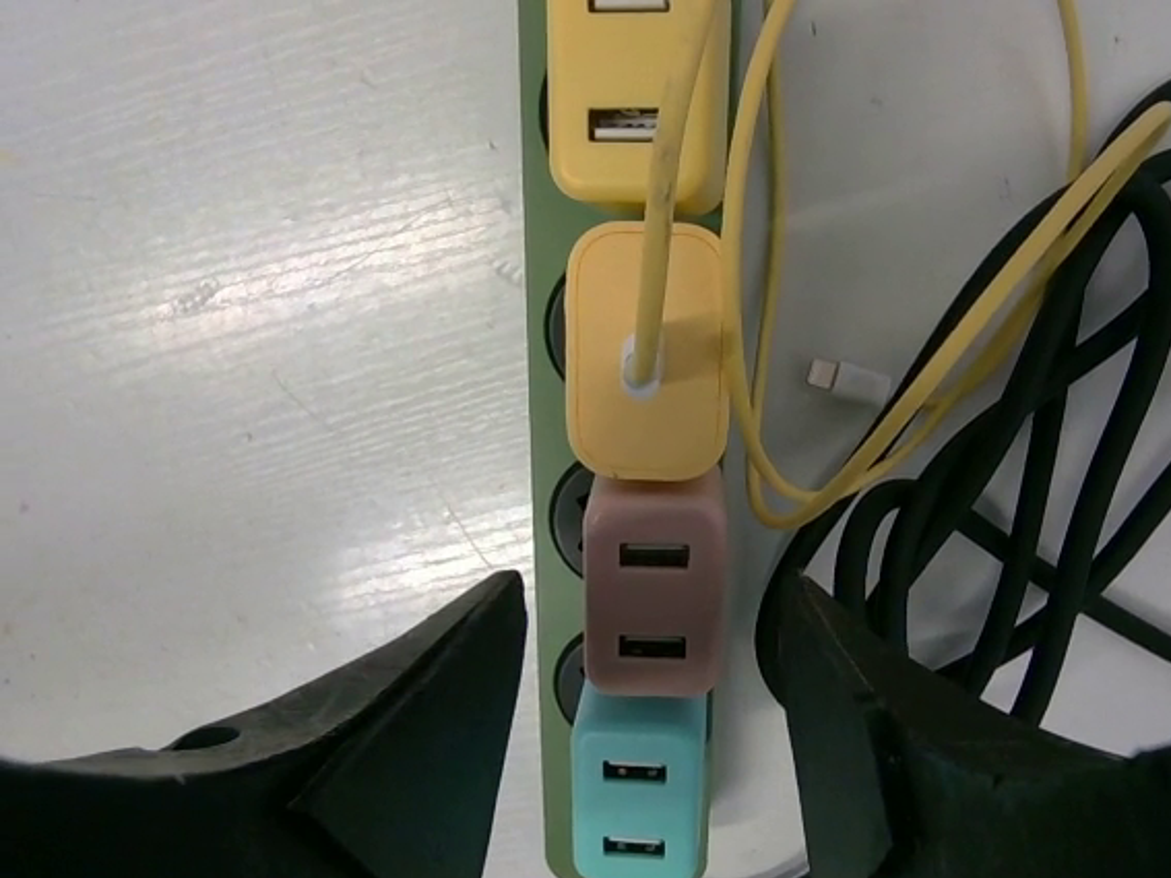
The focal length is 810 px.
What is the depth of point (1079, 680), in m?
0.231
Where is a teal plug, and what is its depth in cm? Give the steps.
Location: (635, 796)
Edges: (573, 784), (707, 788)
Size in pixels = √((707 - 573)² + (788 - 784)²) = 134 px
True size ≈ 2.6 cm
Distance = focal length × true size / size in pixels = 810 × 2.6 / 134 = 15.7 cm
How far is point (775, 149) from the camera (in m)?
0.190
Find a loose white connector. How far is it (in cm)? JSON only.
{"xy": [849, 379], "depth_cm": 20.5}
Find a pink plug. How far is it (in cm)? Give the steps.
Location: (655, 579)
Edges: (585, 581), (725, 581)
Size in pixels = 725 - 585 = 140 px
True size ≈ 2.5 cm
Distance = focal length × true size / size in pixels = 810 × 2.5 / 140 = 14.5 cm
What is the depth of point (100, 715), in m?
0.245
